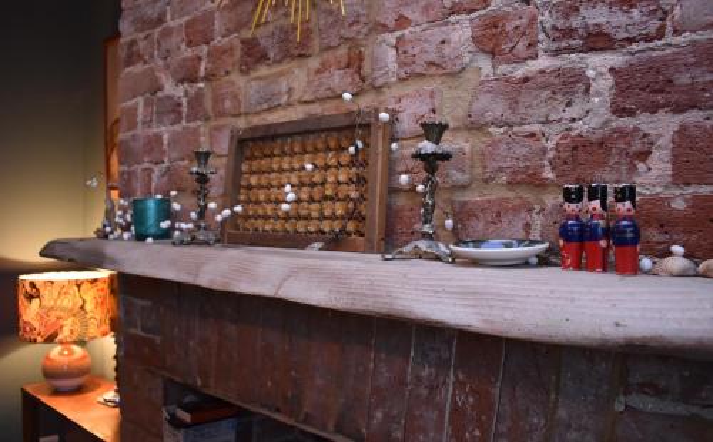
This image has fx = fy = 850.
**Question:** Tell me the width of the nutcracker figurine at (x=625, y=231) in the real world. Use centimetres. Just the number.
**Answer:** 3.0

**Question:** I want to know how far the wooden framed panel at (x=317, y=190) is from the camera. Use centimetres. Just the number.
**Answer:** 138.8

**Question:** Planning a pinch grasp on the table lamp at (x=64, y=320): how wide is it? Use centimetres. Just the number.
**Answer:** 25.0

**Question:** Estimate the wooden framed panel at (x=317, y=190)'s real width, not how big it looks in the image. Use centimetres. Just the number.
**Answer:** 26.5

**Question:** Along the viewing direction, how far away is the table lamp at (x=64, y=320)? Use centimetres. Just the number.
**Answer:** 231.3

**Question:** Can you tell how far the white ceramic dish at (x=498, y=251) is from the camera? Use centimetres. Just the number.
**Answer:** 101.8

